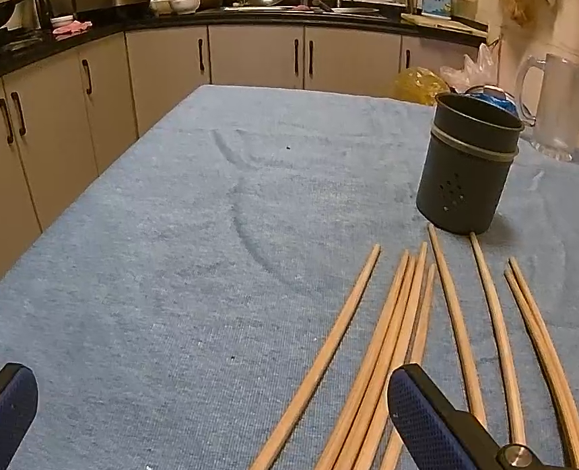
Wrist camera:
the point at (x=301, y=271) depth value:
281 millimeters.
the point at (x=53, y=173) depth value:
1125 millimeters.
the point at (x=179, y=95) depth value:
1588 millimeters.
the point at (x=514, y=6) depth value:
947 millimeters.
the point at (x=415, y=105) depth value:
651 millimeters.
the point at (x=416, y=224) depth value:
344 millimeters.
